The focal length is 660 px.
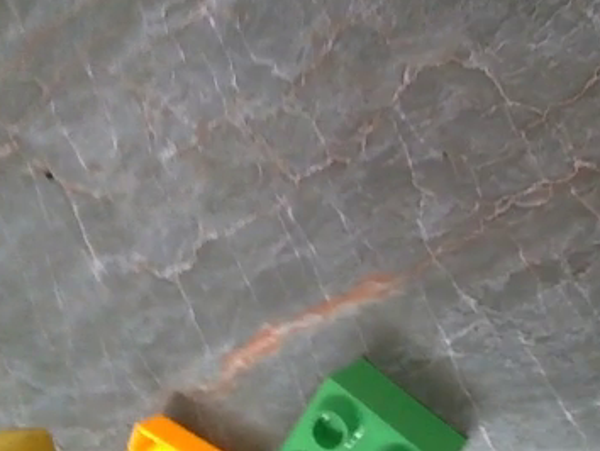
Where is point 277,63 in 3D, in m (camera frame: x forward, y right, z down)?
(0.167, -0.005, -0.041)

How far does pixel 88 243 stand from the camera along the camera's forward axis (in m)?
0.20

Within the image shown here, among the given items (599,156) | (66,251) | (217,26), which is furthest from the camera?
(66,251)

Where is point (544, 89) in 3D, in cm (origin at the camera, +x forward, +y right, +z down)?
(13.7, 5.3, -2.9)

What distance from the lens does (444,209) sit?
0.15 metres

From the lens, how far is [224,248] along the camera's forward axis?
0.18 metres

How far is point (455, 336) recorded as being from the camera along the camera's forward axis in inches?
5.80

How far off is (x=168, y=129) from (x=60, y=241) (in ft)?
0.16

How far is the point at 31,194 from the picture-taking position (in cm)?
20.7

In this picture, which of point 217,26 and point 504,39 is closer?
point 504,39

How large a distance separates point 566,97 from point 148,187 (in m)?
0.11

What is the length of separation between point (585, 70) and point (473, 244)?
0.04 m

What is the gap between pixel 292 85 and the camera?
0.17m

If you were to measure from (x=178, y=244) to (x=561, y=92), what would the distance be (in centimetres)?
10.5

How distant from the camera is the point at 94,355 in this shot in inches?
7.77

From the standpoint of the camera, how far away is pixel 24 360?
21.0cm

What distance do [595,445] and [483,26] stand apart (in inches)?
3.70

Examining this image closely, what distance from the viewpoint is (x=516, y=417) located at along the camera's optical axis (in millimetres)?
141

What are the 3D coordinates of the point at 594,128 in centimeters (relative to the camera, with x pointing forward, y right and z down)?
(13.2, 6.2, -2.1)

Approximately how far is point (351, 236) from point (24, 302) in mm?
108

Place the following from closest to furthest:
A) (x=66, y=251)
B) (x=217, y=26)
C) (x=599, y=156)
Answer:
(x=599, y=156), (x=217, y=26), (x=66, y=251)

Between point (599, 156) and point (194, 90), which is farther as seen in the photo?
point (194, 90)
